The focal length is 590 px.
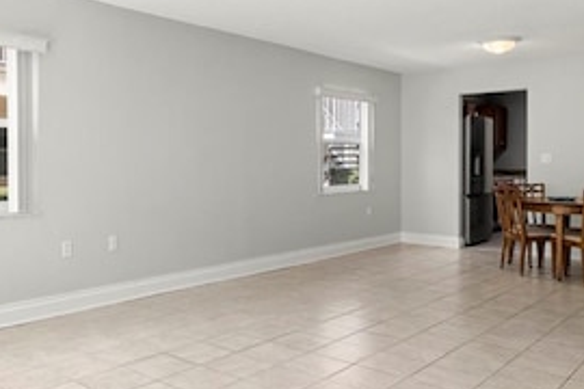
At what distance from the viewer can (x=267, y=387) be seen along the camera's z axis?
3109 mm

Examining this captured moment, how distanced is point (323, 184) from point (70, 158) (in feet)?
11.6

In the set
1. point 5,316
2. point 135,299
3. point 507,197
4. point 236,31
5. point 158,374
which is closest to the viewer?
point 158,374

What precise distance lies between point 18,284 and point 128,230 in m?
1.05

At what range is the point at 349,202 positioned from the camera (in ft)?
25.3

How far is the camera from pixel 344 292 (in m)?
5.43

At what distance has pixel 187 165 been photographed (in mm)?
5393

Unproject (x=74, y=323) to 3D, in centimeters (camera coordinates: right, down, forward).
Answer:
(-161, 94, 416)

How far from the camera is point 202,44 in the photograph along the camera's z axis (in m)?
5.52

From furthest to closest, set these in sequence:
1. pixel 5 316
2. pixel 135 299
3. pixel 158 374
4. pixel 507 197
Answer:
pixel 507 197 > pixel 135 299 > pixel 5 316 > pixel 158 374

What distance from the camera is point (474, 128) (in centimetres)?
876

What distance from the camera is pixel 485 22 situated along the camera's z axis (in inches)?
220

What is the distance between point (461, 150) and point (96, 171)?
17.8ft

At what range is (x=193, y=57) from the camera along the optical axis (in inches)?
214

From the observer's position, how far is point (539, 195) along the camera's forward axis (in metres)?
7.43

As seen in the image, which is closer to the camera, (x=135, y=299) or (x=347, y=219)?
(x=135, y=299)

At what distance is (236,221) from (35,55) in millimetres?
2608

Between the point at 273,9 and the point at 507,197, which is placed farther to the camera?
the point at 507,197

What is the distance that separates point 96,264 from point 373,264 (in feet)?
11.0

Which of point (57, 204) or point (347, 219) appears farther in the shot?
point (347, 219)

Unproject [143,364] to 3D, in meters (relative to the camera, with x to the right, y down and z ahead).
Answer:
(-0.89, 0.99, 3.39)

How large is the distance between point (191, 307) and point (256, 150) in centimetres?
208

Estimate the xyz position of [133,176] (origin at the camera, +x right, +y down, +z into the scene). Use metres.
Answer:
(-1.39, -0.16, 4.90)
